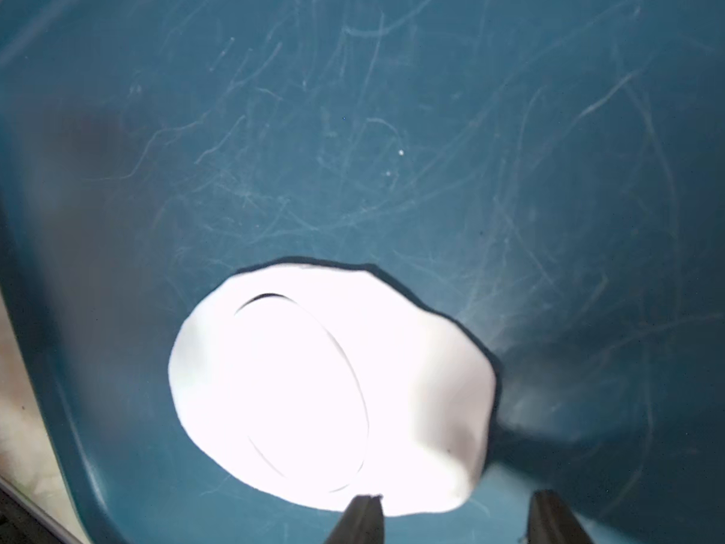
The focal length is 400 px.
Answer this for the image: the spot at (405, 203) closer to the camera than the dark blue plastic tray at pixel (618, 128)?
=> Nope.
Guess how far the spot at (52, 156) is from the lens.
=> 22.7 cm.
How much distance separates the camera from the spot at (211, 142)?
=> 15.4 cm.
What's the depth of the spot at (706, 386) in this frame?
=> 7.0 cm.
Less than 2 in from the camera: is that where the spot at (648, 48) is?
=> Nope.
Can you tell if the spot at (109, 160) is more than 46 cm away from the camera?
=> Nope.
